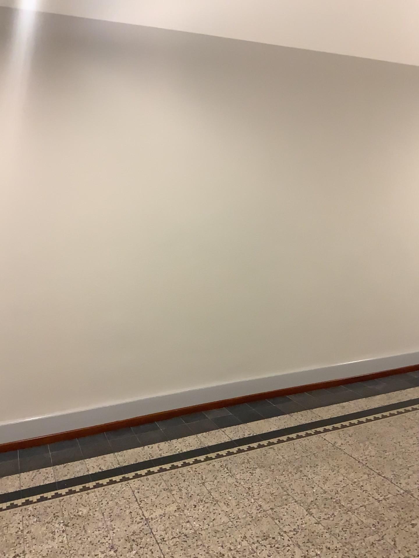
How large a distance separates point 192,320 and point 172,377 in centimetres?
49

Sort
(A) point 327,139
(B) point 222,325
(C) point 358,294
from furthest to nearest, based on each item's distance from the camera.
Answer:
(C) point 358,294 → (A) point 327,139 → (B) point 222,325

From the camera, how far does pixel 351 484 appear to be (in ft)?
8.92

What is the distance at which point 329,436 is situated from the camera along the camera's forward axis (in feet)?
10.9

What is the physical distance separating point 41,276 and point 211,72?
6.76ft

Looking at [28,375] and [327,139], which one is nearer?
[28,375]

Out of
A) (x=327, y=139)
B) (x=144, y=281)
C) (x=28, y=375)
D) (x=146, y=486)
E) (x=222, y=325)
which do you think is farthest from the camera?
(x=327, y=139)

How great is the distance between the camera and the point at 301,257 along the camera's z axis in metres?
4.16

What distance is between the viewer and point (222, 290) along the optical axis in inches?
153

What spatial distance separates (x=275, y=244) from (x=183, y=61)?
1650 mm

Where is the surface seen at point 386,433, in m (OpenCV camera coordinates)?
(1.28, 1.16, 3.34)

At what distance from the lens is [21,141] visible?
3160mm

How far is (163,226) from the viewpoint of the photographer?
11.9ft

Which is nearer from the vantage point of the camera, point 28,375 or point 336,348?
point 28,375

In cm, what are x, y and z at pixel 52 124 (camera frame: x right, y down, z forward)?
(-109, -104, 324)

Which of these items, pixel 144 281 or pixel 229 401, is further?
pixel 229 401

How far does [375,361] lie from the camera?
179 inches

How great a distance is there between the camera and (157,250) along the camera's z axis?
11.9 ft

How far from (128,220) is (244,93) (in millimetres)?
1429

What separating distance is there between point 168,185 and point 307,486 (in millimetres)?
2312

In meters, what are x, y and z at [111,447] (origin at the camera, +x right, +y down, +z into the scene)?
(-0.68, 1.21, 3.23)

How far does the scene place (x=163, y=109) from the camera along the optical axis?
3.56 m

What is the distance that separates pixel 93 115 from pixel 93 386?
6.55ft
